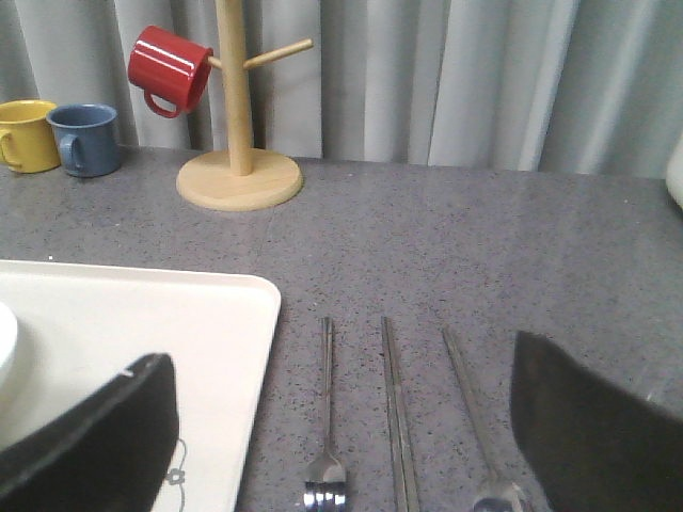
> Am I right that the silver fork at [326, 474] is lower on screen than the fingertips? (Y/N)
Y
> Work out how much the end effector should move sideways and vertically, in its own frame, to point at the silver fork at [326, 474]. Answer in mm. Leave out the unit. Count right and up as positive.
(-12, -173)
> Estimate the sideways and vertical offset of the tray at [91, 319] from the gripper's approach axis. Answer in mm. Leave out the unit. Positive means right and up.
(-202, -134)
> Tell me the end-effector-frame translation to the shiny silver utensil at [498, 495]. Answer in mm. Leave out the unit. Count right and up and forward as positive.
(+92, -182, +147)
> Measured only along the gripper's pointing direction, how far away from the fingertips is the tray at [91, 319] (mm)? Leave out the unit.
275
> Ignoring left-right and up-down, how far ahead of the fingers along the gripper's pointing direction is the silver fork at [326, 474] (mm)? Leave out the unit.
154
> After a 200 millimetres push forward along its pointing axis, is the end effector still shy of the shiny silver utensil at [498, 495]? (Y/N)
N
